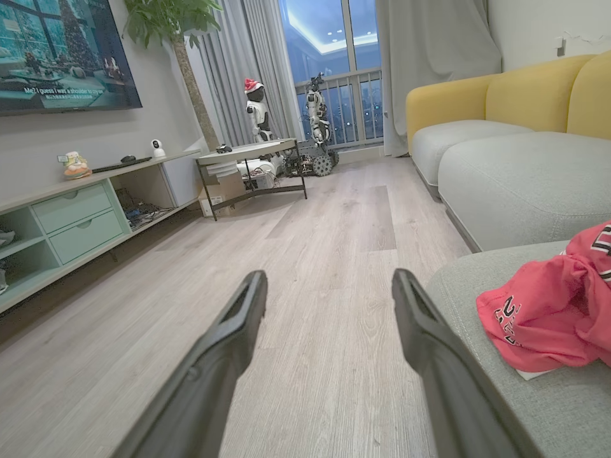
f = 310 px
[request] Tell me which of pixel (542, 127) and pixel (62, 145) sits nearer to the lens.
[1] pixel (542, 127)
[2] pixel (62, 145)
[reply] 1
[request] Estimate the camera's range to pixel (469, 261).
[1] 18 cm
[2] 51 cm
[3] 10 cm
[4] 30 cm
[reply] 2
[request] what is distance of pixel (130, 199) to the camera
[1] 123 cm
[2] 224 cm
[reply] 2
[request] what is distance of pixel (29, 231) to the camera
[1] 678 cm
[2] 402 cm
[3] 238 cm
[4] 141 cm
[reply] 4
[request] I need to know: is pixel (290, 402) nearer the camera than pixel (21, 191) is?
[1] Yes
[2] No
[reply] 1
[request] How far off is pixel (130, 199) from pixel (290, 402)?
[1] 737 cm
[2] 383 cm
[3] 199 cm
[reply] 3
